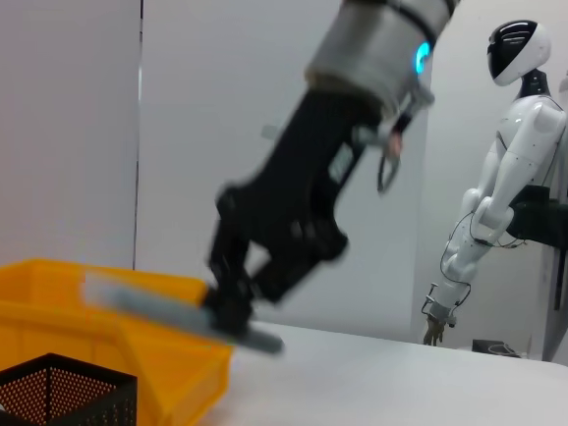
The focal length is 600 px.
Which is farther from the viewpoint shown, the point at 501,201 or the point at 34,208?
the point at 501,201

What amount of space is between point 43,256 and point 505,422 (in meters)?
0.513

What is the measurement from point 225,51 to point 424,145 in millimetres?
297

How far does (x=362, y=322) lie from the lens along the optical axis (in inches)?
32.23

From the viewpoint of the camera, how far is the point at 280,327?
0.811 m

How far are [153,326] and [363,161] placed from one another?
0.374 m

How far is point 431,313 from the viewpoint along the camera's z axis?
2081mm

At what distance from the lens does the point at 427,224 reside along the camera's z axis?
2596 mm

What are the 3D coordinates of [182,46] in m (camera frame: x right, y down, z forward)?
(-0.142, -0.233, 0.832)

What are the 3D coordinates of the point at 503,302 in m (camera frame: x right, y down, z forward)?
(0.906, 0.372, 2.523)

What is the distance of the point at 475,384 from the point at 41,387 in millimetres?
465

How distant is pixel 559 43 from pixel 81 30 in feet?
7.239

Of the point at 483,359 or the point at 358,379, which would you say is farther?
the point at 483,359

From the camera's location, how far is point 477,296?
100.41 inches

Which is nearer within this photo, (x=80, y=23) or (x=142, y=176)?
(x=80, y=23)

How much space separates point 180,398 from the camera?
439 mm

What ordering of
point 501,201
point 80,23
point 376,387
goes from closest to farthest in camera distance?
point 376,387, point 80,23, point 501,201

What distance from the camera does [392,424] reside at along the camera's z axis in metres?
0.554

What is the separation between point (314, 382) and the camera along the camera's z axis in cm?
63.6

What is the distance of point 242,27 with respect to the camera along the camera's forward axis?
813 mm

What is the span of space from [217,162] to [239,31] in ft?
0.593

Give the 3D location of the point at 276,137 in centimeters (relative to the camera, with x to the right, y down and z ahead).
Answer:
(-1.0, -10.3, 81.9)

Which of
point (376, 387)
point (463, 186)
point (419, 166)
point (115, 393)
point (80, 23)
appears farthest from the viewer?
point (463, 186)
